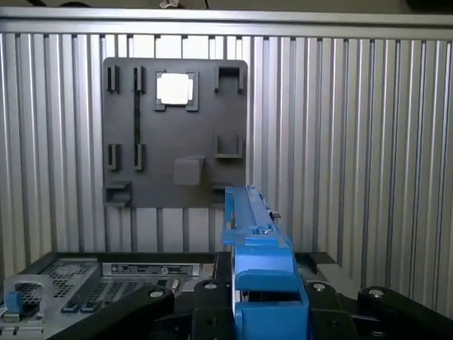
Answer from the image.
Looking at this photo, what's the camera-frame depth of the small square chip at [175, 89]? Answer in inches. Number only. 18.1
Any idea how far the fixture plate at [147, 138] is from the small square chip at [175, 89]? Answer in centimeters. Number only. 8.2
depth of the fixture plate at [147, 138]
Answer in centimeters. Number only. 47.2
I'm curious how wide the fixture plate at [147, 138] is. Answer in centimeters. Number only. 20.7
